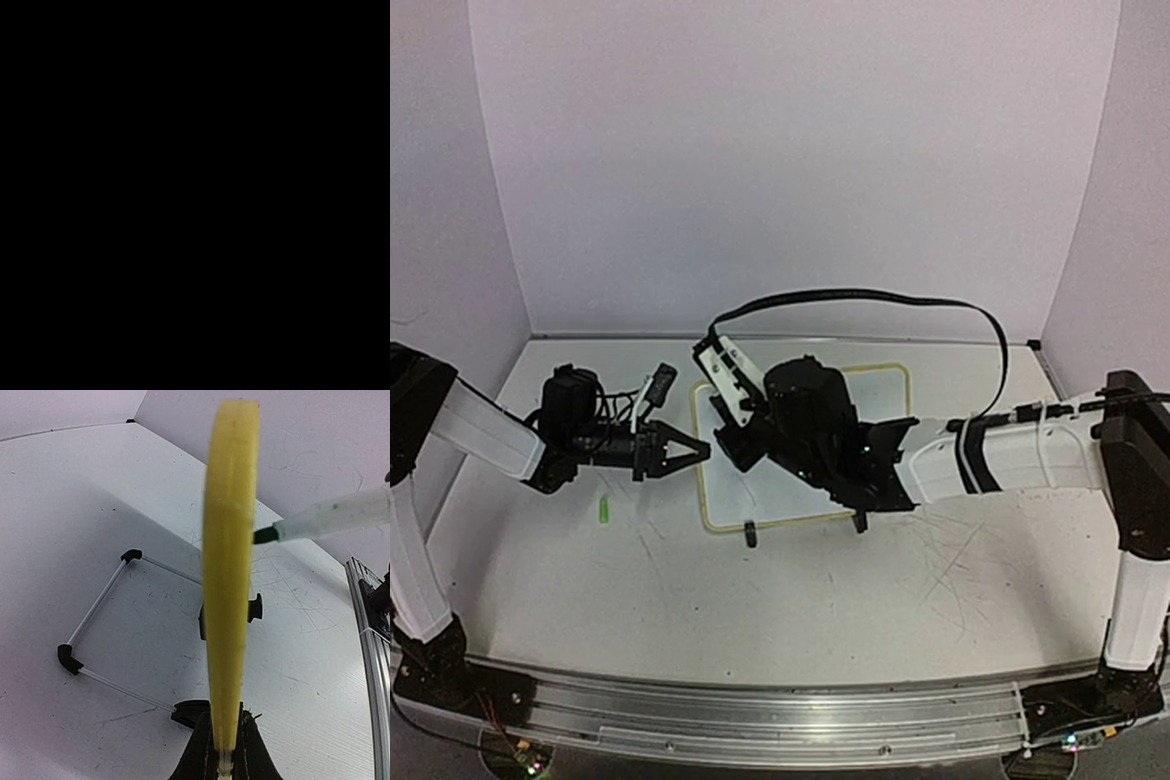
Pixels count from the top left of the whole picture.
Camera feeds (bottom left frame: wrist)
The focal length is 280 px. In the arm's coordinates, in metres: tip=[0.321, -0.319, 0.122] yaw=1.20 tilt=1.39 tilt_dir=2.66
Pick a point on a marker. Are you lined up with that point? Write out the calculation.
Marker: at (340, 515)
Going straight down, the gripper lands at: (143, 772)
Gap right in the picture ≈ -0.015 m, ignoring height (the point only appears right of the landing spot because of the viewpoint)
Gap up in the picture ≈ 0.011 m
Picture right, in the arm's axes = (cos(yaw), sin(yaw)) = (cos(1.20), sin(1.20)) = (0.362, 0.932)
Picture up, in the arm's axes = (-sin(yaw), cos(yaw)) = (-0.932, 0.362)
Move = gap right · picture right + gap up · picture up = -0.015 · (0.362, 0.932) + 0.011 · (-0.932, 0.362) = (-0.016, -0.010) m
New position = tip + move = (0.321, -0.319) + (-0.016, -0.010) = (0.305, -0.329) m
Length of the move = √((-0.016)² + (-0.010)²) = 0.019 m
Lined up (within 0.02 m)? 0.019 < 0.02, so yes
